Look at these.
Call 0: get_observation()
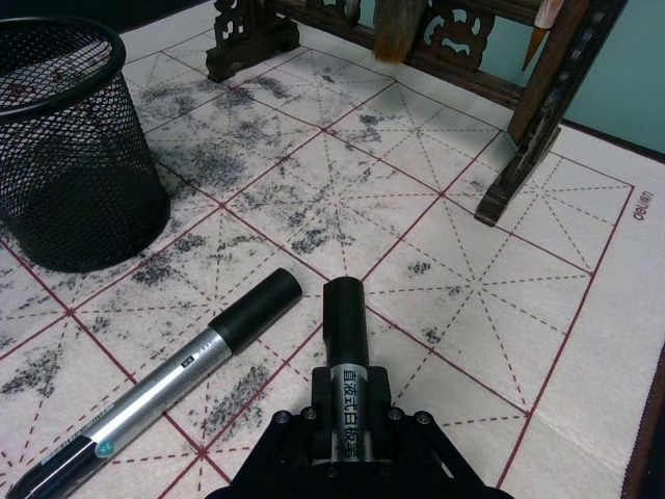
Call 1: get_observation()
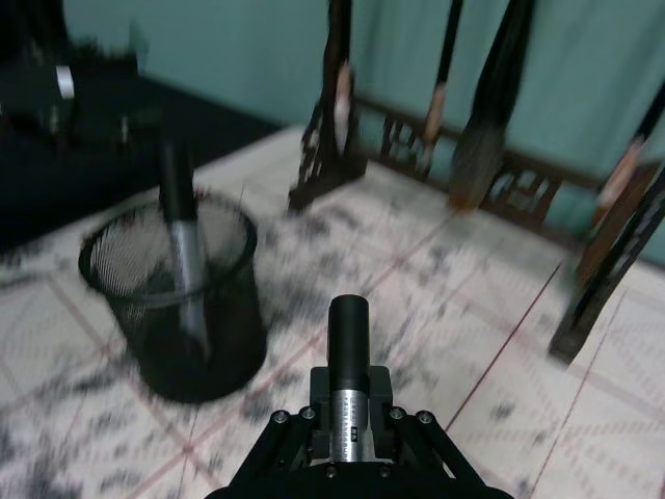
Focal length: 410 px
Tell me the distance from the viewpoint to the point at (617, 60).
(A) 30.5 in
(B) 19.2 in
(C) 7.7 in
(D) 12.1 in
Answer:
D
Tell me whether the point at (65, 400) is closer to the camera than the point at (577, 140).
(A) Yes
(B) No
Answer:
A
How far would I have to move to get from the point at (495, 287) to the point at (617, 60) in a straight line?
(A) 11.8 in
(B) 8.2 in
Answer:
B
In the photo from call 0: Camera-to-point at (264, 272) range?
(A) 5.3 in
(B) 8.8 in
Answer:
B
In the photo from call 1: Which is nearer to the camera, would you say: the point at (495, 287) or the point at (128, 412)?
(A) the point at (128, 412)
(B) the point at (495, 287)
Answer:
A
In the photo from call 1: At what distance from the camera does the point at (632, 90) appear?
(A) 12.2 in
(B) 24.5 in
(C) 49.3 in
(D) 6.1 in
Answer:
A
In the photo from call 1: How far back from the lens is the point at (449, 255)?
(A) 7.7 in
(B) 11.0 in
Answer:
B
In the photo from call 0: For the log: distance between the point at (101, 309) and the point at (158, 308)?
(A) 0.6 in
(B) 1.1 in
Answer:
B
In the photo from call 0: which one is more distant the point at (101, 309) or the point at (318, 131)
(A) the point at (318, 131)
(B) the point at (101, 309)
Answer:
A
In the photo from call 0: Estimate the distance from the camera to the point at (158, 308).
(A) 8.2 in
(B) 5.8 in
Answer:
A
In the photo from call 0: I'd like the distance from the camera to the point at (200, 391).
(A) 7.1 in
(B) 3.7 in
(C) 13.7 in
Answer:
A
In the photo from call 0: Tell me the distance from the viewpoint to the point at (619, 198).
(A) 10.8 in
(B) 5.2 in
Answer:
A
